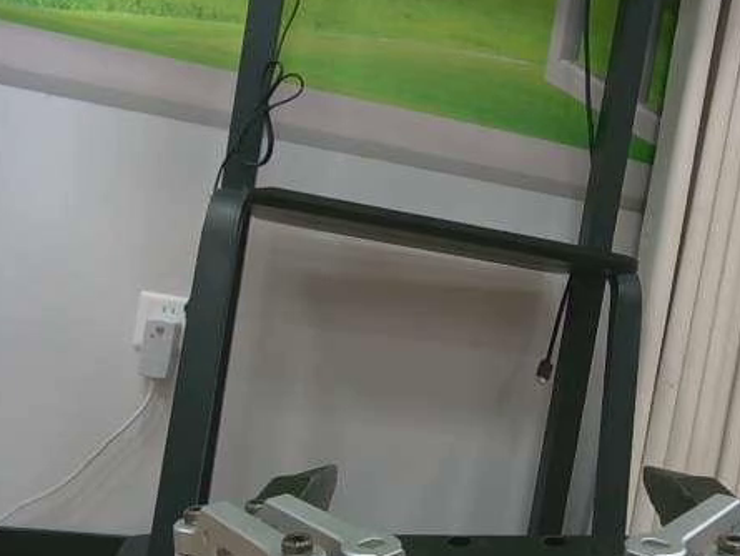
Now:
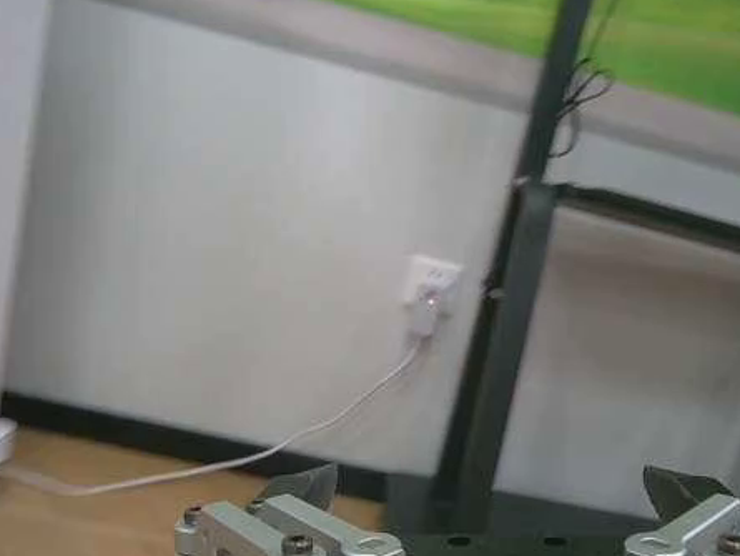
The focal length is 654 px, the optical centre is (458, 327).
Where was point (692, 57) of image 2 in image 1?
[419, 67]
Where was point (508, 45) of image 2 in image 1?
[220, 62]
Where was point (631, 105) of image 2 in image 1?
[362, 118]
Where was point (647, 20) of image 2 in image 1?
[367, 32]
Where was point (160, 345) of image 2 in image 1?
out of view
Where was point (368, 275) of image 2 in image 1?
[88, 317]
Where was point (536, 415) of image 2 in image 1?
[302, 454]
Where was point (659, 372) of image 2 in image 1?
[431, 393]
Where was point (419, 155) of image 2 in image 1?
[134, 182]
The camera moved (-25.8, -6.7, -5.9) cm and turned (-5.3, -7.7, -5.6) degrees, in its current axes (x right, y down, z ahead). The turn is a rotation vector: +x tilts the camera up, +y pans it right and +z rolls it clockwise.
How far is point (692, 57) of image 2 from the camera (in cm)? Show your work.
Same point in image 1: (419, 67)
Lens distortion: small
Without the rotation = (419, 67) rotated by (5.3, 7.7, 5.6) degrees = (537, -5)
Shift in x = 537 - 692 = -155 px
Pixels from centre = 537 - 458 = 79 px
Depth = (focal length · move right - pixels from centre · move ahead) / shift = (654 · (-25.8) - 79 · (-5.9)) / (-155) = (-16873.2 - (-466.1)) / (-155) = -16407.1 / (-155) = 105.9 cm
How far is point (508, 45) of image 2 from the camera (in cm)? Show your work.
Same point in image 1: (220, 62)
Lens distortion: small
Without the rotation = (220, 62) rotated by (5.3, 7.7, 5.6) degrees = (337, -18)
Shift in x = 337 - 508 = -171 px
Pixels from centre = 337 - 458 = -121 px
Depth = (focal length · move right - pixels from centre · move ahead) / shift = (654 · (-25.8) - (-121) · (-5.9)) / (-171) = (-16873.2 - 713.9) / (-171) = -17587.1 / (-171) = 102.8 cm
